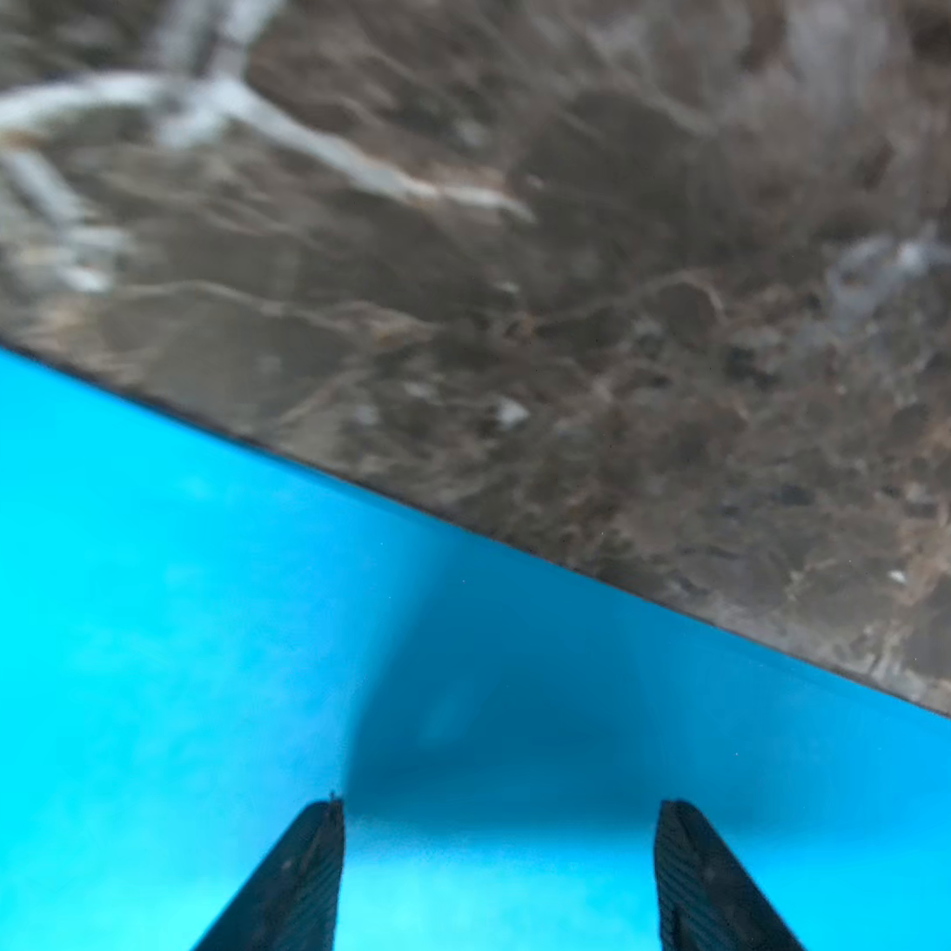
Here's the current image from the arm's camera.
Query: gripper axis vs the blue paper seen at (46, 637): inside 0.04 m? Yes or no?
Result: no
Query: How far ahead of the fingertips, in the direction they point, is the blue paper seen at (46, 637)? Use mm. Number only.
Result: 15
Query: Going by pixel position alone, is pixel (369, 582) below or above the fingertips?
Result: above
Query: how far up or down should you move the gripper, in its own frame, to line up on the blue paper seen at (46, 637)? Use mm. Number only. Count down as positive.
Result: -23
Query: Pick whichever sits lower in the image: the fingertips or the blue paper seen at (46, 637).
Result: the fingertips
